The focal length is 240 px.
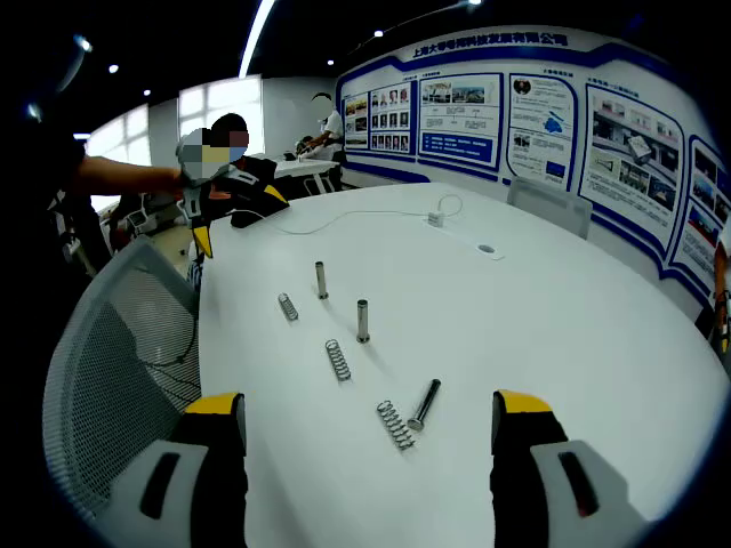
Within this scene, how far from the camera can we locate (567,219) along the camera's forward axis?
774mm

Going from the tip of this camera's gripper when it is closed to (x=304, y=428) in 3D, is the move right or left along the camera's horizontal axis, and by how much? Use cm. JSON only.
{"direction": "left", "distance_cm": 6.6}

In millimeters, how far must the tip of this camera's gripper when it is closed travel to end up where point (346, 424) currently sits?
107

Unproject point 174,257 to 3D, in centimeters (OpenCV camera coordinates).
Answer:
(-245.4, -32.1, 229.1)

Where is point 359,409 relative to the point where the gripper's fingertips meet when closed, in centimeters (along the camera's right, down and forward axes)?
(-1.4, 6.2, 8.9)

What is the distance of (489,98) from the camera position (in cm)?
160.1

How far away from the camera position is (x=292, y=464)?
0.161m

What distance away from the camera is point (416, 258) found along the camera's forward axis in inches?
18.64

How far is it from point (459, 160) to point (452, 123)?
438mm

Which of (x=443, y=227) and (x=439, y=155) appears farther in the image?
(x=439, y=155)

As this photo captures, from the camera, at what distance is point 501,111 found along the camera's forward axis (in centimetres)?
157.1

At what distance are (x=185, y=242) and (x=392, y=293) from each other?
3.549m

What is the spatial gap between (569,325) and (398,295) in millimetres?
302

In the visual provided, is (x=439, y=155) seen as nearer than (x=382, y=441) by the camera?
No

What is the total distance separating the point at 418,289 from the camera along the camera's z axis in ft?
1.260

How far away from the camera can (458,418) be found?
0.200 metres

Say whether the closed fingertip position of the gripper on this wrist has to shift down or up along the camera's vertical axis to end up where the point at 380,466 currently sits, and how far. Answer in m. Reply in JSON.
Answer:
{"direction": "down", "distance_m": 0.096}

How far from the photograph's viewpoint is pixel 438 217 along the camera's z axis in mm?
600

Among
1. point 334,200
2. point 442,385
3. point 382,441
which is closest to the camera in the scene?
point 382,441

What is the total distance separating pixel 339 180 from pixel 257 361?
284.9 cm

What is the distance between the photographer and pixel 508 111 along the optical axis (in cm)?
150.9

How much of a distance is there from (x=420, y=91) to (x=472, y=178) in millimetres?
1323

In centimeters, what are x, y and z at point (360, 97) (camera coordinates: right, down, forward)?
(-15.8, -318.1, 324.7)

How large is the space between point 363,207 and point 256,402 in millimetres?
686

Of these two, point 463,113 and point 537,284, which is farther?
point 463,113

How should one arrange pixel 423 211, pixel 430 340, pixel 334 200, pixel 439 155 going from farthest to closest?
pixel 439 155
pixel 334 200
pixel 423 211
pixel 430 340

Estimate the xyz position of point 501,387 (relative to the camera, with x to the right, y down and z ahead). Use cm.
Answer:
(14.9, 11.8, 22.5)
